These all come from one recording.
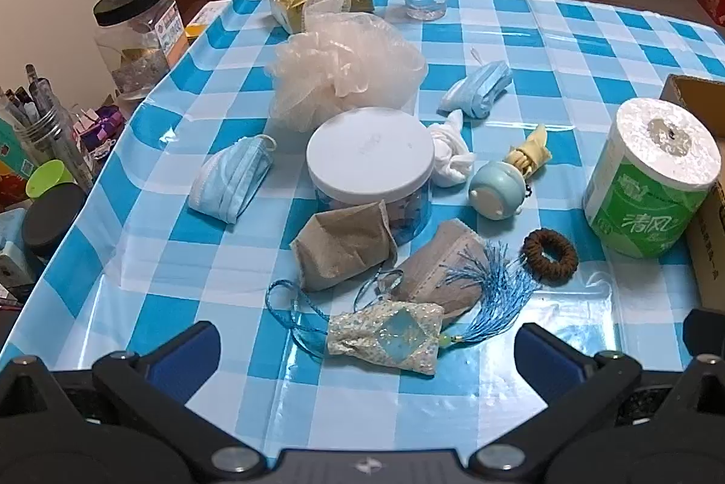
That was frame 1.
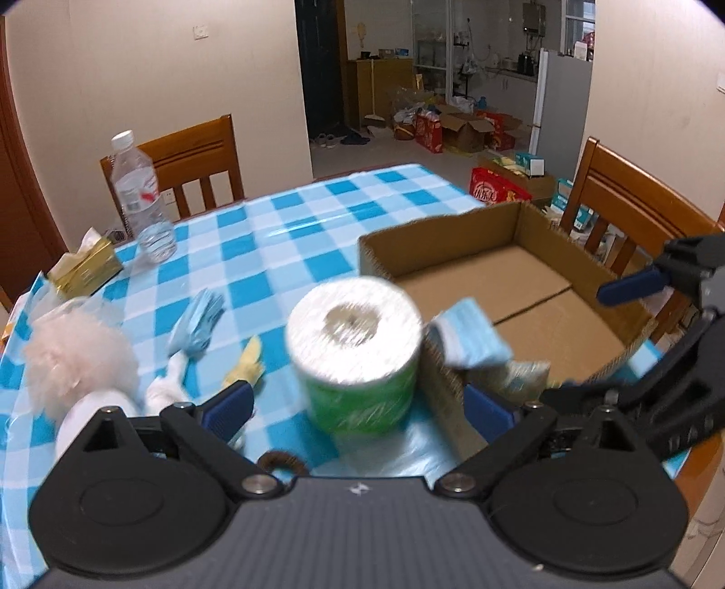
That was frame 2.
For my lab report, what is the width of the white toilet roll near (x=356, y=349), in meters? 0.087 meters.
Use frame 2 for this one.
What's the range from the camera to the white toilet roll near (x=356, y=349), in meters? 0.227 meters.
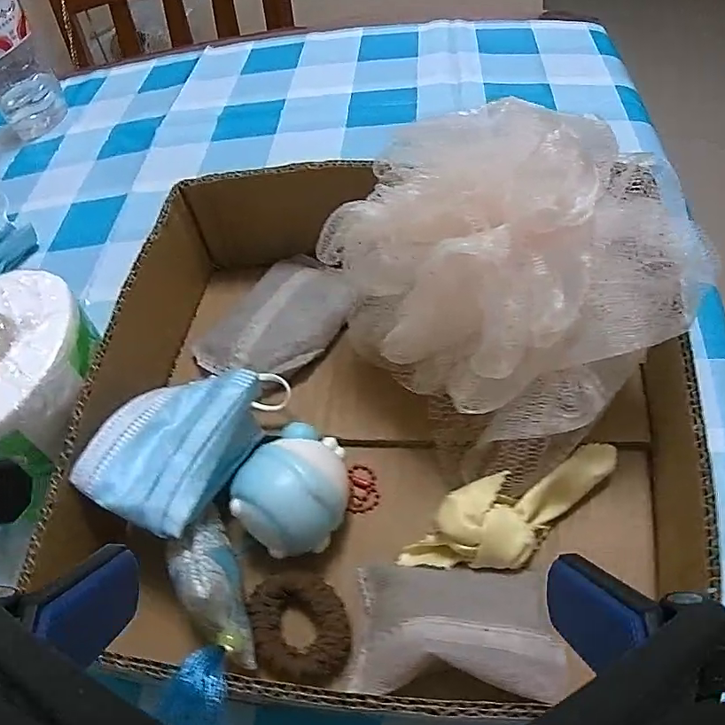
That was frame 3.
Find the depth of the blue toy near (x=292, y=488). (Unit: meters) 0.260 meters.
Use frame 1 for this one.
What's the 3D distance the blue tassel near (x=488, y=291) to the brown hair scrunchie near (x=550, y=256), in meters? 0.067 meters.
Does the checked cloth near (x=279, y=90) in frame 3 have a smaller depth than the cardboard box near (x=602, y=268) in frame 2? Nope.
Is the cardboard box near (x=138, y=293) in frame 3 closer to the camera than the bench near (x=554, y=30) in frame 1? Yep.
